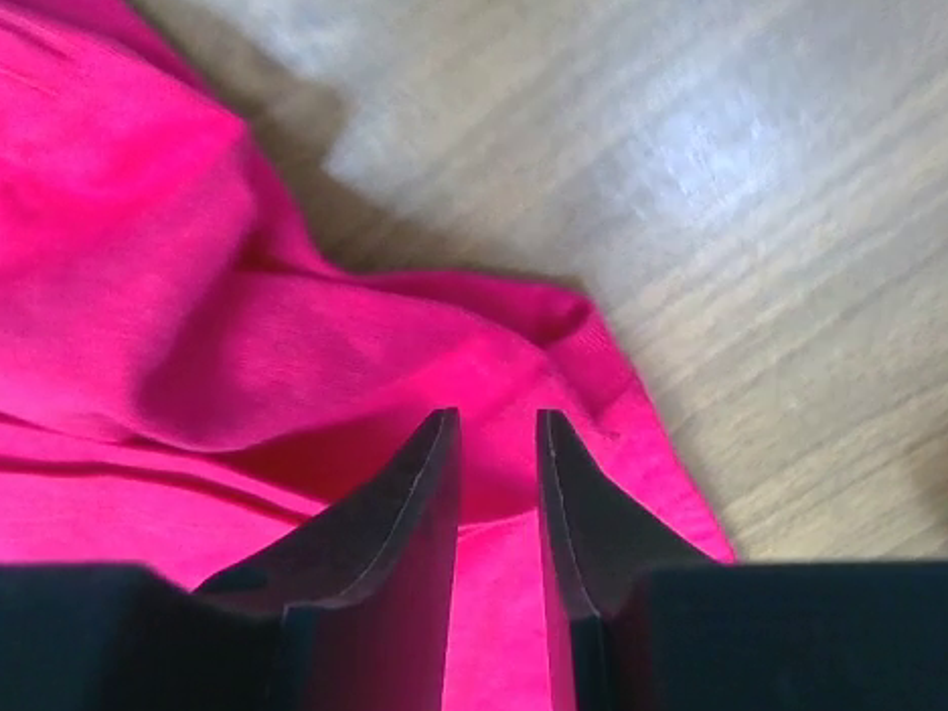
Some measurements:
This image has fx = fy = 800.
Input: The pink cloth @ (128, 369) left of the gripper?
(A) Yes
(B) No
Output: A
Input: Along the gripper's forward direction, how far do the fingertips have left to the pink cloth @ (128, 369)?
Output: 5 millimeters
